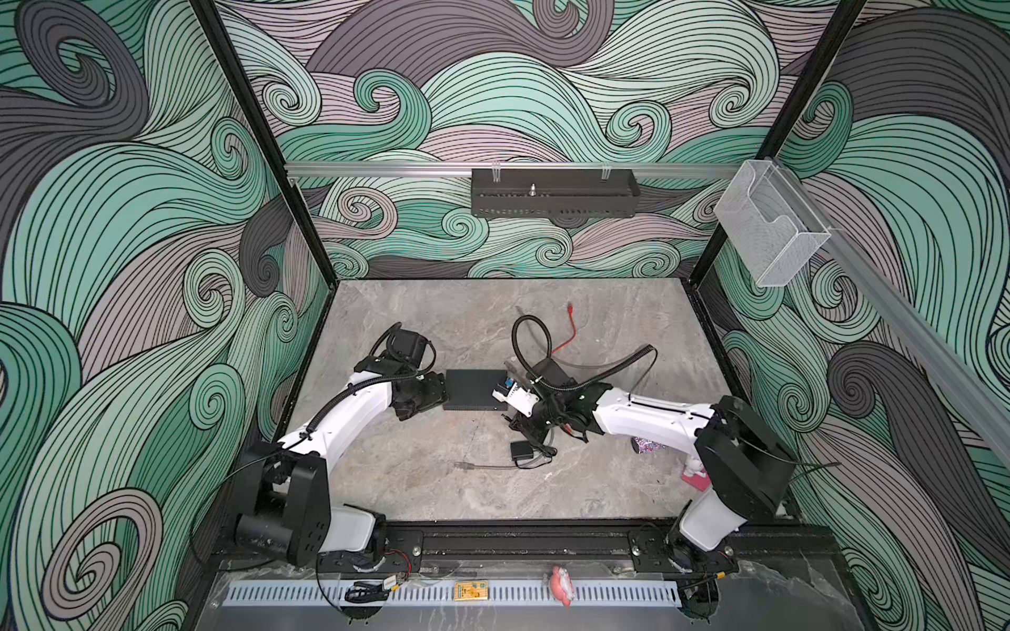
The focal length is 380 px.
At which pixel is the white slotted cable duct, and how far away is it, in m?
(240, 592), 0.707 m
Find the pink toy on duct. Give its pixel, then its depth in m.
(562, 585), 0.668 m
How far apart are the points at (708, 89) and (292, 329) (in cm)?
119.1
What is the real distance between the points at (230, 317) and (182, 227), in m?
0.207
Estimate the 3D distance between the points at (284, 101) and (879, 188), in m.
1.213
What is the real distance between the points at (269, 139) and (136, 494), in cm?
76.3
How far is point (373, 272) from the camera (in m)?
1.284
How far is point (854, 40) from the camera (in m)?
0.737
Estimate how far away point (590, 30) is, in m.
0.774
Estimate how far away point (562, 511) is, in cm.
80.4
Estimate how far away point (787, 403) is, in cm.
90.4
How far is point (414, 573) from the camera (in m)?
0.724
